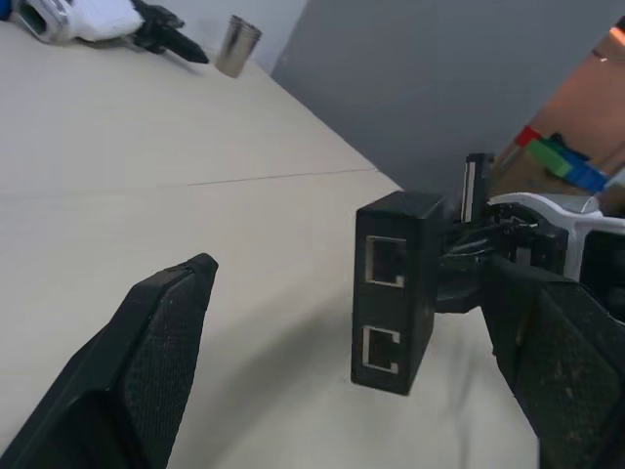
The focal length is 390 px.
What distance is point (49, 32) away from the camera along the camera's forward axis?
1.413 ft

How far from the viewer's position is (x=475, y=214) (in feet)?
0.631

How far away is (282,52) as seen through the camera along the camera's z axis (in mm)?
934

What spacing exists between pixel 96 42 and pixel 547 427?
63.3cm

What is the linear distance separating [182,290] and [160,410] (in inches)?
0.91

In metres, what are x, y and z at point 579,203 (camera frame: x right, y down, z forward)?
(0.136, -0.017, 0.194)

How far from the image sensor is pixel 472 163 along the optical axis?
0.620 ft

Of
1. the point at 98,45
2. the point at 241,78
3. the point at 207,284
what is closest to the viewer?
the point at 207,284

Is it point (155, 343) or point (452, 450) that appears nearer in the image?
point (155, 343)

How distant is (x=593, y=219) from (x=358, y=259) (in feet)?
0.413

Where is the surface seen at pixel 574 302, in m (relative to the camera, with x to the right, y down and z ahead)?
(0.047, 0.012, 0.069)

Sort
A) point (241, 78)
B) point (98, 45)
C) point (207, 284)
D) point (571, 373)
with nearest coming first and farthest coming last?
point (571, 373), point (207, 284), point (98, 45), point (241, 78)

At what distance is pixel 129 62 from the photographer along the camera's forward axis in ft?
1.700

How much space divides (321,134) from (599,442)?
0.737 meters

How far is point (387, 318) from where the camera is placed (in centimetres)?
11.5

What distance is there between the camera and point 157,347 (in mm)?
67

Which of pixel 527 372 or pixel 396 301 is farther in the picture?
pixel 396 301

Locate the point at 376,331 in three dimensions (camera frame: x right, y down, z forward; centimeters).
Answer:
(1.9, 2.9, 11.8)

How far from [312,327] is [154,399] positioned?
244 millimetres

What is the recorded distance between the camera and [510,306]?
8.3cm

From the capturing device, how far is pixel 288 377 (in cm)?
25.4

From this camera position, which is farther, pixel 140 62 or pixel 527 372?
pixel 140 62
